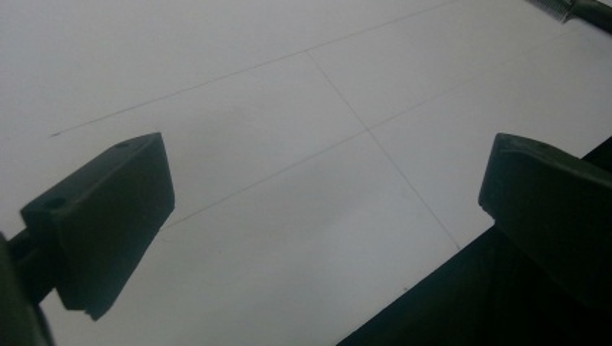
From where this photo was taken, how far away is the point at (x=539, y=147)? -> 7.4 cm.
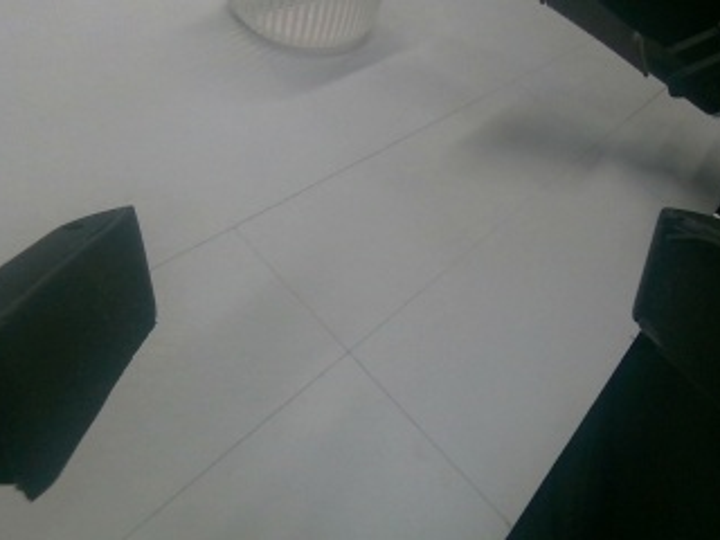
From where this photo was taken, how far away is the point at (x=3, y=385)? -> 5.6 cm.
